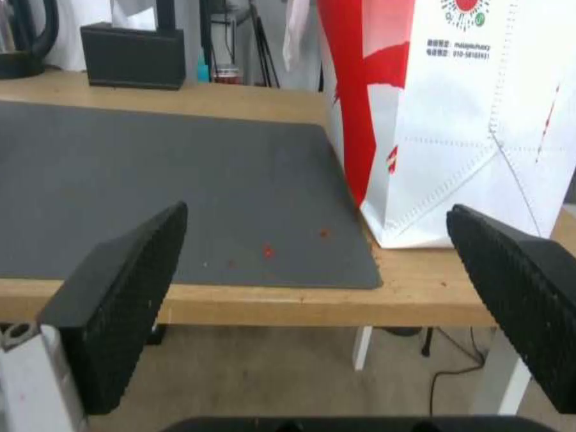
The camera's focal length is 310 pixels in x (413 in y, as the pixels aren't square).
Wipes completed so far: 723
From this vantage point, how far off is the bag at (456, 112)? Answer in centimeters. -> Around 28.6 centimeters
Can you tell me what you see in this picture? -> Between my two dark gripper fingers is a wooden table with a dark grey mat marked by a few small red spots, a red and white bag on the right, and a black box and other items further back.
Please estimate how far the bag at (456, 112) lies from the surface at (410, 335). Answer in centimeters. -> Around 128.1 centimeters
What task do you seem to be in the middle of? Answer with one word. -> Unclear
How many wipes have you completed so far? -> I have completed 723 wipes so far.
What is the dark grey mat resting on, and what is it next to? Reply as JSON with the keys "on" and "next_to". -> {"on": "wooden table", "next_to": "red and white bag"}
